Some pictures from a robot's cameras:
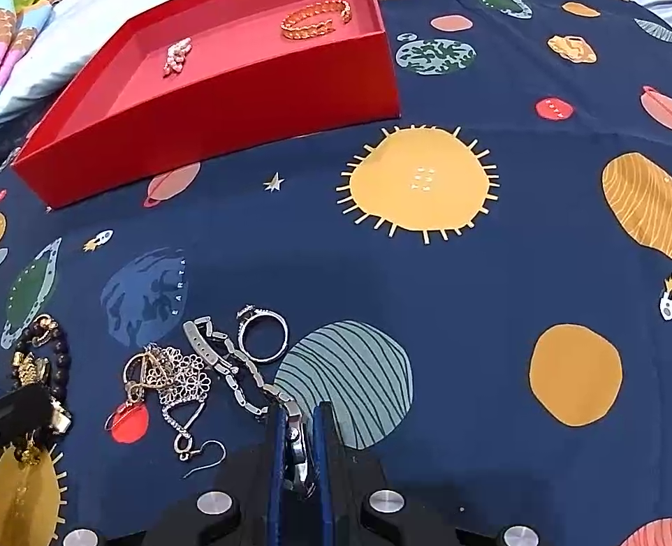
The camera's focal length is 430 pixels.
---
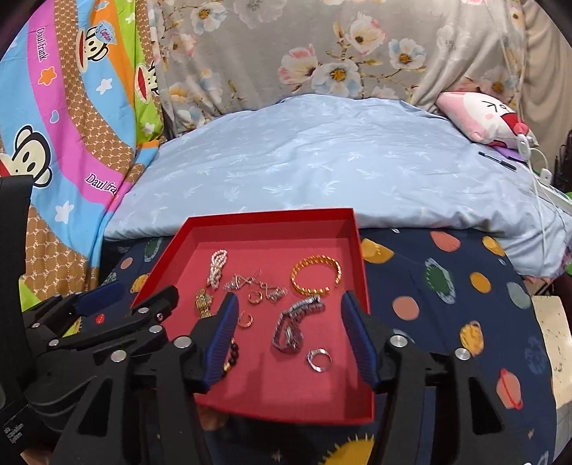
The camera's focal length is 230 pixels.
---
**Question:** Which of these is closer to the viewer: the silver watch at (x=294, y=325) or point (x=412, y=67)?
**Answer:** The silver watch at (x=294, y=325).

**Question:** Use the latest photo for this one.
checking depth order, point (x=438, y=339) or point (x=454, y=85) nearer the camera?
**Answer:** Point (x=438, y=339).

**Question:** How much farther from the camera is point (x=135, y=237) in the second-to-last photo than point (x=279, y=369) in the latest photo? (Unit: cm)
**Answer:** 2.8 centimetres.

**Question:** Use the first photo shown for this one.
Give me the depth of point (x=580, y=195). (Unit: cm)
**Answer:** 16.1 centimetres.

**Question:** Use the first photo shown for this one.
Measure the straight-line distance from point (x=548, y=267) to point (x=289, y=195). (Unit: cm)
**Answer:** 11.6 centimetres.

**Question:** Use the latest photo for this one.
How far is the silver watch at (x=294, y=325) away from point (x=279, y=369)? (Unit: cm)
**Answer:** 4.5 centimetres.

